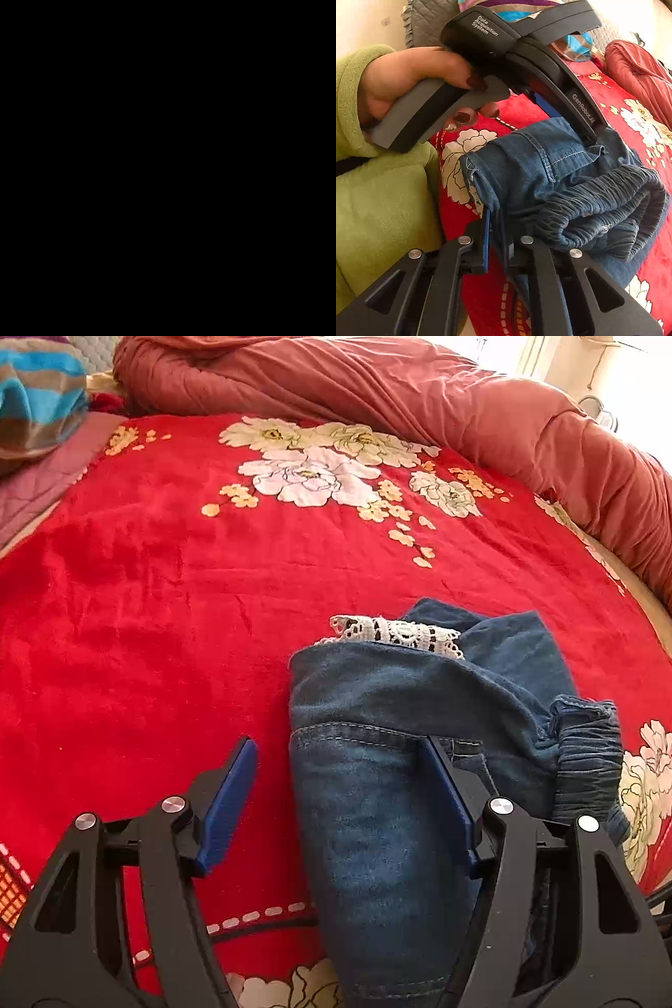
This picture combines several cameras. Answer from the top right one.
the pants seen at [534, 160] depth from viewpoint (cm)	12
camera-to-surface at [549, 180] distance (cm)	12
d(the surface at [468, 144], the pants seen at [534, 160]) (cm)	9
distance from camera to the surface at [596, 119] (cm)	9
the surface at [368, 136] distance from lens (cm)	10
depth of the surface at [543, 124] (cm)	16
point-to-point distance the surface at [368, 136]–the surface at [543, 124] (cm)	17
distance from camera to the surface at [468, 144] (cm)	18
